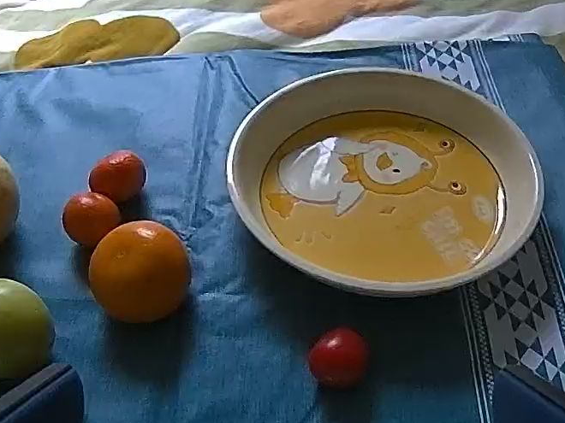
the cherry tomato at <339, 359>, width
Around 32 millimeters.
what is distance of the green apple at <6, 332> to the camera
Around 319 millimeters.
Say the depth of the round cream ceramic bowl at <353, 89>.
Around 467 millimeters.
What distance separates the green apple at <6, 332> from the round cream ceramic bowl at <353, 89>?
Around 296 millimeters.
